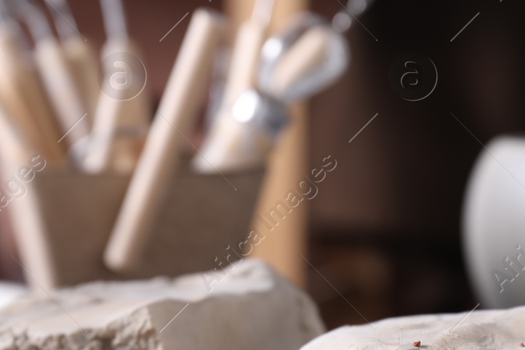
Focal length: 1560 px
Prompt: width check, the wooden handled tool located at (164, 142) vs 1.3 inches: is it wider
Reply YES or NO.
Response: NO

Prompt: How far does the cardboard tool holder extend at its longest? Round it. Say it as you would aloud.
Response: four inches

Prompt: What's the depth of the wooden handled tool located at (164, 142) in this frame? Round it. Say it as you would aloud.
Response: twenty-six inches

